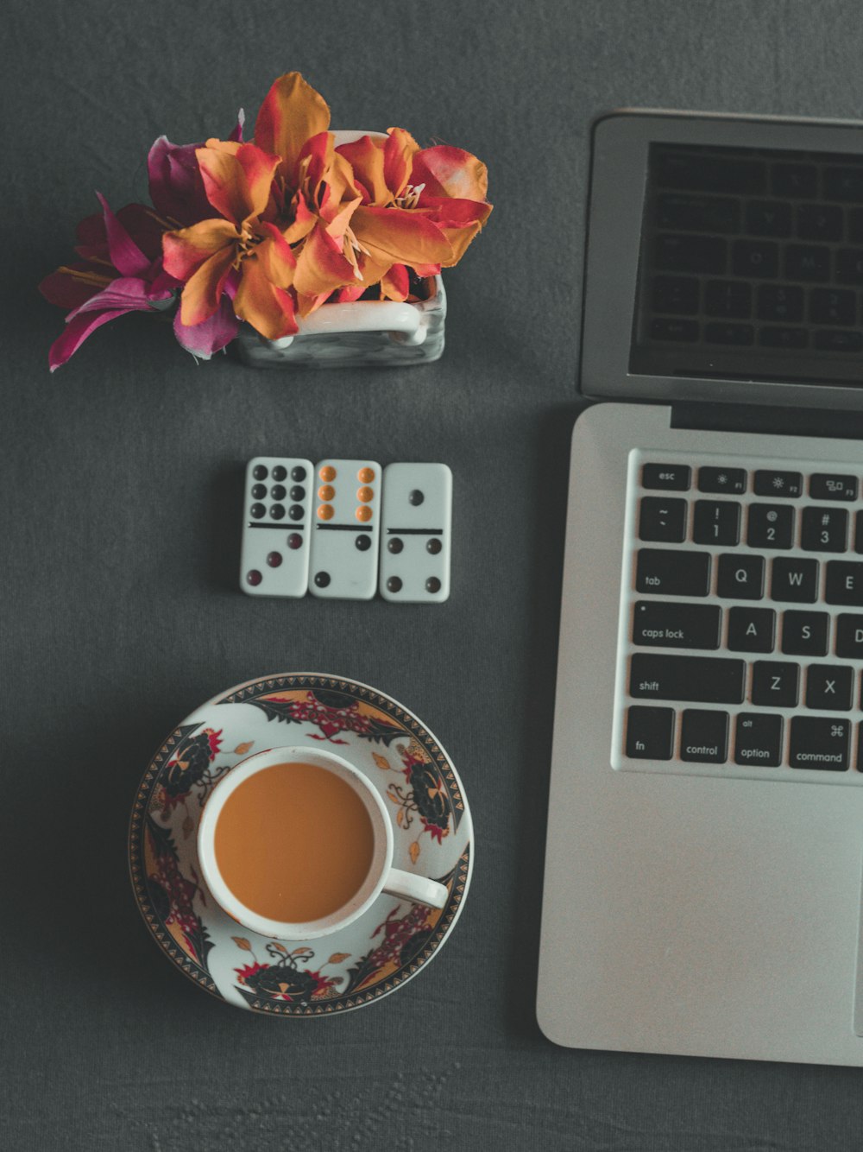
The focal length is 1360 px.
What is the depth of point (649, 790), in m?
0.479
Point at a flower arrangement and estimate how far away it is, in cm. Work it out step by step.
Position in the image: (271, 228)
Opposite edges: (40, 287), (485, 173)
Size in the image = sqrt((485 - 40)^2 + (287 - 173)^2) = 459 px
Physical size ≈ 14.0 cm
Depth = focal length * physical size / size in the image = 1360 * 14.0 / 459 = 41.5 cm
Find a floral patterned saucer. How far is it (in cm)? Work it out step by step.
Position in the image: (357, 942)
Opposite edges: (226, 1000), (375, 692)
Size in the image = sqrt((375 - 226)^2 + (1000 - 692)^2) = 342 px
Physical size ≈ 12.0 cm
Depth = focal length * physical size / size in the image = 1360 * 12.0 / 342 = 47.7 cm
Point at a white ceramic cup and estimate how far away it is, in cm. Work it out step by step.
Position in the image: (366, 889)
Opposite edges: (203, 813), (447, 897)
Size in the image = sqrt((447 - 203)^2 + (897 - 813)^2) = 258 px
Physical size ≈ 8.7 cm
Depth = focal length * physical size / size in the image = 1360 * 8.7 / 258 = 45.9 cm
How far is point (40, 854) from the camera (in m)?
0.492
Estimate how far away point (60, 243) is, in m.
0.503
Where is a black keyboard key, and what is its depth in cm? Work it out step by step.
Position in the image: (687, 679)
Opposite edges: (630, 674), (745, 682)
Size in the image = sqrt((745 - 630)^2 + (682 - 674)^2) = 115 px
Physical size ≈ 4.1 cm
Depth = focal length * physical size / size in the image = 1360 * 4.1 / 115 = 48.5 cm
